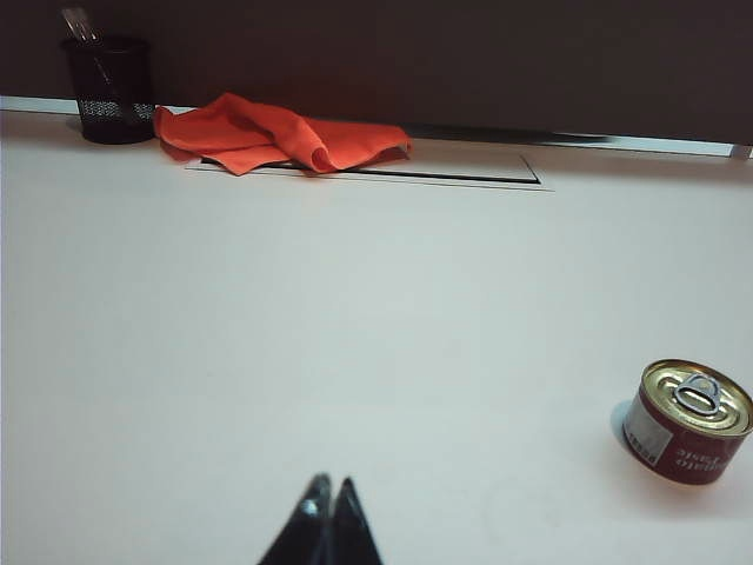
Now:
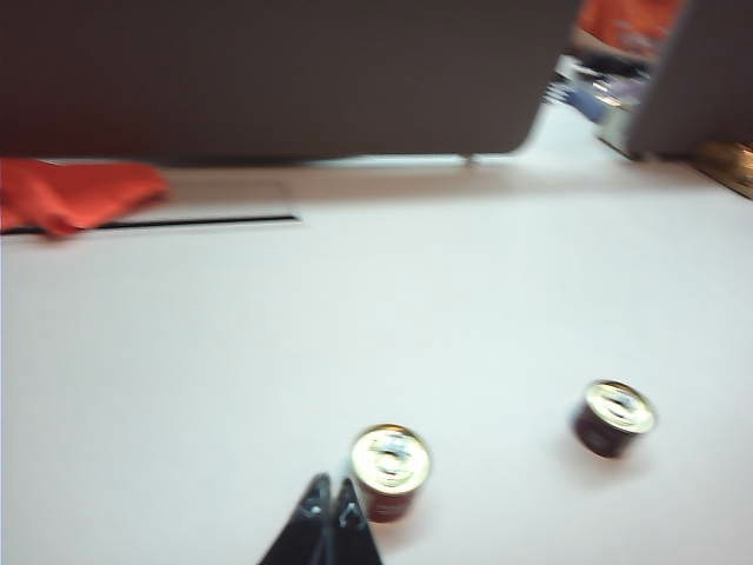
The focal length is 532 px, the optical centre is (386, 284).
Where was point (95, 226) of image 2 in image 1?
[350, 169]
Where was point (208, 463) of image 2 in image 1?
[453, 371]
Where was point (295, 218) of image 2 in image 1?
[540, 182]
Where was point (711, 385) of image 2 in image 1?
out of view
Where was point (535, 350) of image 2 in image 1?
out of view
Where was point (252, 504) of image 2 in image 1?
[503, 421]
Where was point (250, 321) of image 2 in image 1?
[494, 259]
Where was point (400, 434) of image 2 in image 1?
[708, 375]
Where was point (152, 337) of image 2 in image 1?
[396, 256]
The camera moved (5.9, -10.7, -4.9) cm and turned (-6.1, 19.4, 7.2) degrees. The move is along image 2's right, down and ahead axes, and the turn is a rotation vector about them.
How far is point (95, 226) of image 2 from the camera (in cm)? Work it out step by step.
Match in image 1: (350, 169)
Lens distortion: small
With the camera's turn undone = (350, 169) rotated by (6.1, -19.4, -7.2) degrees = (133, 112)
Shift in y = 112 - 226 = -114 px
Pixels from centre = 112 - 284 = -172 px
Depth = (focal length * move down - pixels from centre * move ahead) / shift = (532 * (-10.7) - (-172) * (-4.9)) / (-114) = (-5692.4 - 842.8) / (-114) = -6535.2 / (-114) = 57.3 cm
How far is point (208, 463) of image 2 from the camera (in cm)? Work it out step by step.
Match in image 1: (453, 371)
Lens distortion: small
With the camera's turn undone = (453, 371) rotated by (6.1, -19.4, -7.2) degrees = (278, 316)
Shift in y = 316 - 463 = -147 px
Pixels from centre = 316 - 284 = 32 px
Depth = (focal length * move down - pixels from centre * move ahead) / shift = (532 * (-10.7) - 32 * (-4.9)) / (-147) = (-5692.4 - (-156.8)) / (-147) = -5535.6 / (-147) = 37.7 cm
